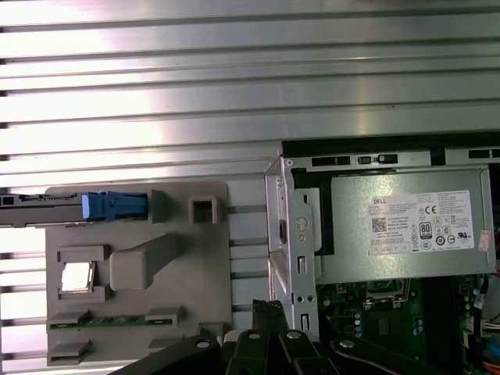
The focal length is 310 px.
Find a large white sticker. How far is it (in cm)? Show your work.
Pixel: (430, 222)
Edges: (369, 226), (471, 219)
Apparent span = sqrt((471 - 369)**2 + (226 - 219)**2) = 102 px
Physical span ~ 7.5 cm
Depth = focal length * physical span / apparent span = 310 * 7.5 / 102 = 22.8 cm
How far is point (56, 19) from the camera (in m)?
0.378
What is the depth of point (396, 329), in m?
0.356
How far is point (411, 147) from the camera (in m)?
0.213
